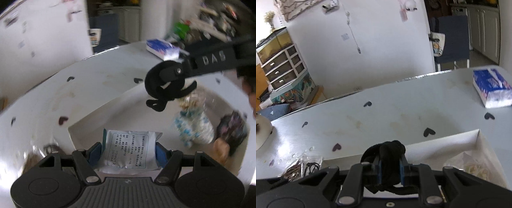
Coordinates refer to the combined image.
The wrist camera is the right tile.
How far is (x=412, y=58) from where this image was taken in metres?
1.277

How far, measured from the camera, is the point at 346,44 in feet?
3.927

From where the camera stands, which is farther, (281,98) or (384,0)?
(281,98)

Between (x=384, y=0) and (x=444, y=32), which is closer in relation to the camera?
(x=384, y=0)

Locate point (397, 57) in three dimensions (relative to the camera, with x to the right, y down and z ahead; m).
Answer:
(0.111, -0.413, 1.270)

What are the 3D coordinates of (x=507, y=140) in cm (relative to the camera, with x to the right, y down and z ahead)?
(26.3, 6.9, 23.2)

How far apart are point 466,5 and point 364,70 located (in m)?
2.124

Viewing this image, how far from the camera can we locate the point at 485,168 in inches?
7.07

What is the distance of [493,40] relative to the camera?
154.3cm

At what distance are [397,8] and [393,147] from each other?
1.195 meters

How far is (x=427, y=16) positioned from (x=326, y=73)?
1050 mm

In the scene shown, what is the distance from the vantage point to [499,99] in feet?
0.953

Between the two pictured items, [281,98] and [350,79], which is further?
[350,79]

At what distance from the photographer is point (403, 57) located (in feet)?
4.180

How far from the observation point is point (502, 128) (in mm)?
258

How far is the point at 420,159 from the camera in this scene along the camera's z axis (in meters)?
0.266

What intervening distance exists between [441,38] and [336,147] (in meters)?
1.246
